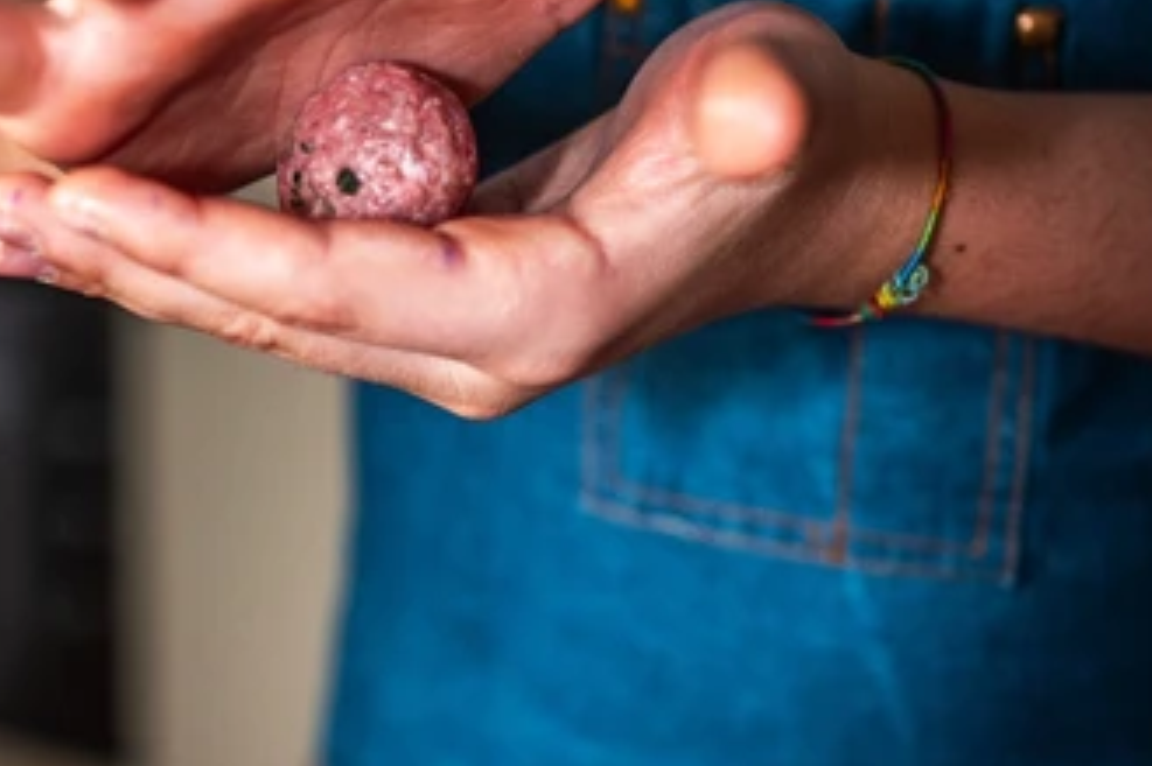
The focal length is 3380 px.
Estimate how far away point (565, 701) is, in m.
0.785
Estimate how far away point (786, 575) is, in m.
0.745
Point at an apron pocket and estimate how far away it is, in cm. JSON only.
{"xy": [828, 396], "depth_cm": 73.7}
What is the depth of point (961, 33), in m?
0.720
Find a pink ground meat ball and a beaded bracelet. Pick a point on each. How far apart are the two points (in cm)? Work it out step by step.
Pink ground meat ball: at (379, 148), depth ≈ 63.1 cm
Beaded bracelet: at (933, 218), depth ≈ 63.9 cm
Offset in the image plane ≈ 10.5 cm
Depth offset = 63.9 - 63.1 = 0.8 cm
Distance = √(offset in the image plane² + depth offset²) = √(10.5² + 0.8²) = 10.5 cm
